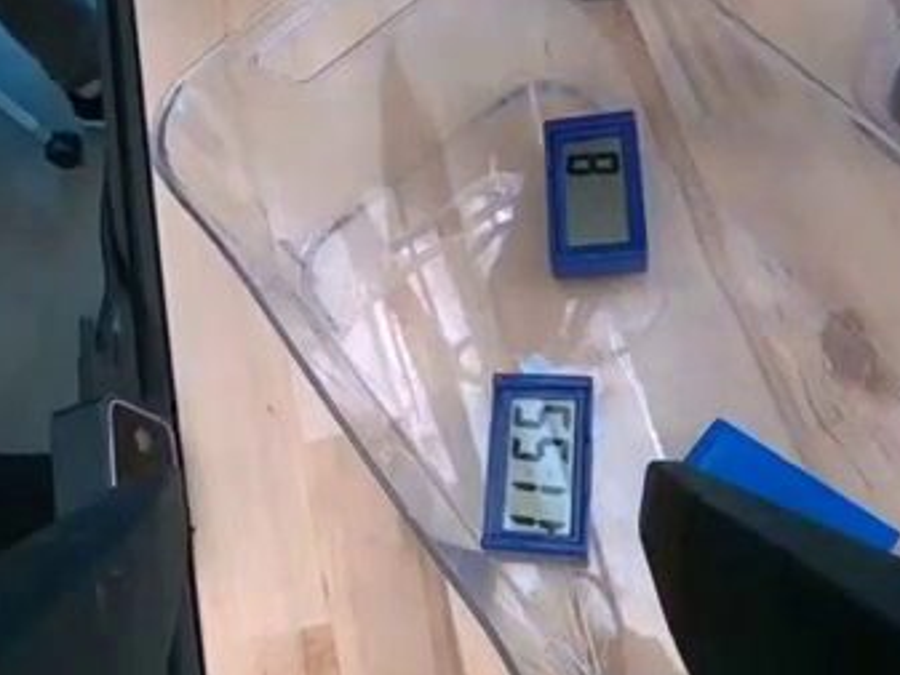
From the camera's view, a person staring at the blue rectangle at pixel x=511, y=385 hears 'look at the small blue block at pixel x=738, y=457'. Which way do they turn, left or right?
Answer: Right.
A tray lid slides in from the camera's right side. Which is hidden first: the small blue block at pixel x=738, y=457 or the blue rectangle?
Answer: The small blue block.
